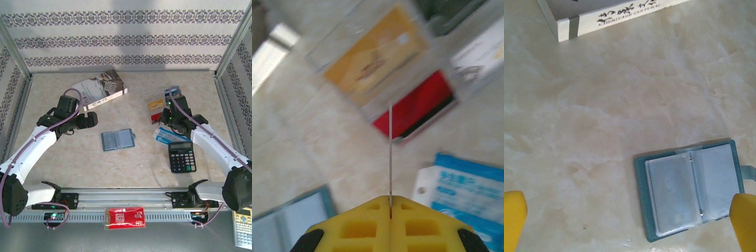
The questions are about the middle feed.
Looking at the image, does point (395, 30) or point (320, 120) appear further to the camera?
point (320, 120)

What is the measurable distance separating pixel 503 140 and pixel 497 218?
75 millimetres

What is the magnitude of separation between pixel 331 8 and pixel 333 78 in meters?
0.197

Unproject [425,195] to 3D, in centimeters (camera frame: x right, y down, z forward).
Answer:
(5.2, 7.5, 22.4)

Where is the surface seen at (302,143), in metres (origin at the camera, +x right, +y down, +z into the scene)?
(-0.111, 0.027, 0.312)

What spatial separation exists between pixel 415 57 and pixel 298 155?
0.218 m

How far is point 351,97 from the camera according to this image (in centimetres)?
20.9

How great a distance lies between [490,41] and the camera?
0.185m

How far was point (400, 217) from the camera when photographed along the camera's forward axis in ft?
0.231

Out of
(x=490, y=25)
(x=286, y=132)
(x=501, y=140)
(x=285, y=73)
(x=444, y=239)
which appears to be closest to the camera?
(x=444, y=239)

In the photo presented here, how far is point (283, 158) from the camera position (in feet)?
1.064

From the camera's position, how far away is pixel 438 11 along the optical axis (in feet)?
0.585

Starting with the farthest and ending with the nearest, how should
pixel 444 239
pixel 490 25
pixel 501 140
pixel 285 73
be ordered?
pixel 285 73
pixel 501 140
pixel 490 25
pixel 444 239

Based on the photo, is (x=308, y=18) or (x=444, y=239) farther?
(x=308, y=18)

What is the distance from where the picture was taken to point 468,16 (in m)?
0.184

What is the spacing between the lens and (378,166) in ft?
0.840

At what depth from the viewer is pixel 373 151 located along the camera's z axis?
262 millimetres

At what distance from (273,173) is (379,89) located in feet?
0.754

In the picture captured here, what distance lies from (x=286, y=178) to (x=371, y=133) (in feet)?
0.503

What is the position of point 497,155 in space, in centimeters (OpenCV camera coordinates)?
(12.0, 3.0, 20.3)

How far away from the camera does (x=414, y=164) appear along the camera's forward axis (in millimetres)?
237

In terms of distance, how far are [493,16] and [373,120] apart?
14.1 cm
